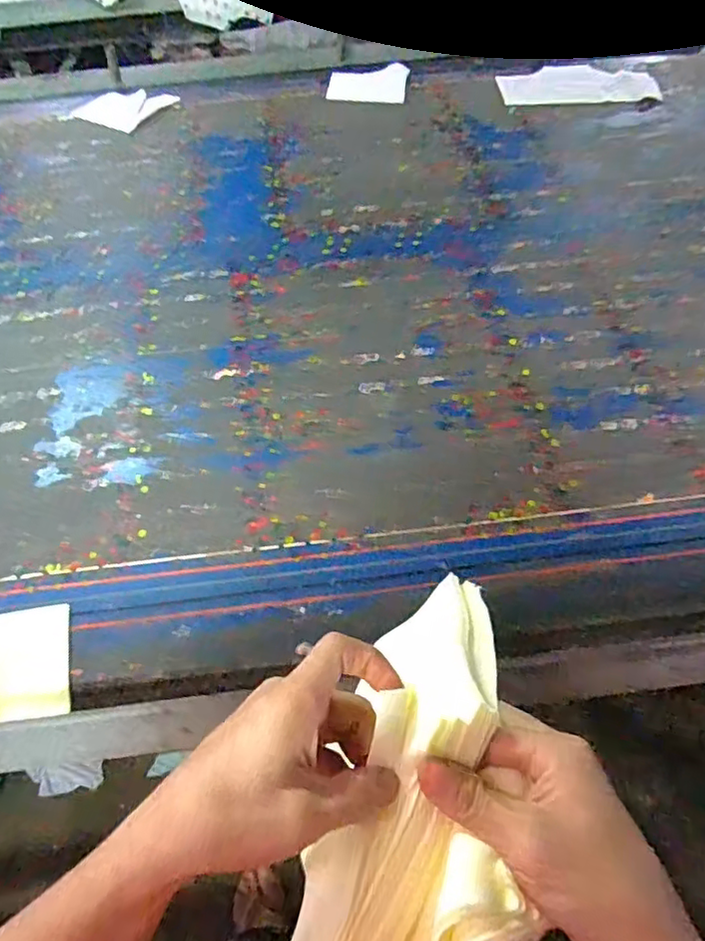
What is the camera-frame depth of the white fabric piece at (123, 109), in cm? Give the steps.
Edge pixels: (69, 113), (178, 103)
True size across the line of sight: about 22.1 cm
Apparent size = sqrt((178 - 69)^2 + (113 - 103)^2) = 109 px
Focal length: about 580 px
Distance = focal length * true size / apparent size = 580 * 22.1 / 109 = 117.6 cm
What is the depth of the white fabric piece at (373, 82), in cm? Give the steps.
Edge pixels: (328, 82), (406, 84)
True size across the line of sight: about 16.2 cm
Apparent size = sqrt((406 - 328)^2 + (84 - 82)^2) = 78 px
Distance = focal length * true size / apparent size = 580 * 16.2 / 78 = 120.5 cm
